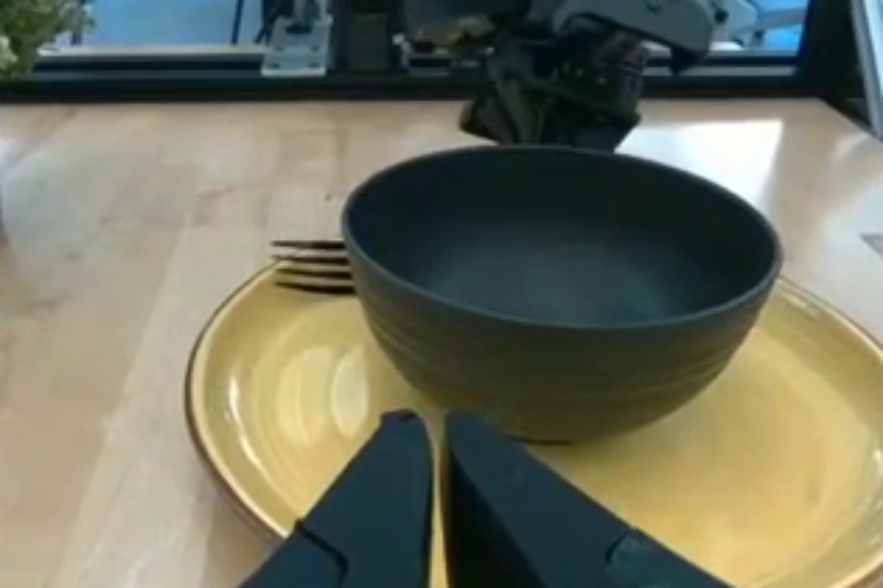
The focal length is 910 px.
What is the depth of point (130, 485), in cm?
32.9
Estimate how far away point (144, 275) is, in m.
0.47
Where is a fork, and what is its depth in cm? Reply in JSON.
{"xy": [312, 270], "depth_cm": 42.5}
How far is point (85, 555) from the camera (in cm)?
29.9
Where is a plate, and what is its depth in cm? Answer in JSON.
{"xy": [780, 480], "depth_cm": 31.9}
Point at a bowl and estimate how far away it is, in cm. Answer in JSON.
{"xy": [562, 267], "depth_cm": 39.6}
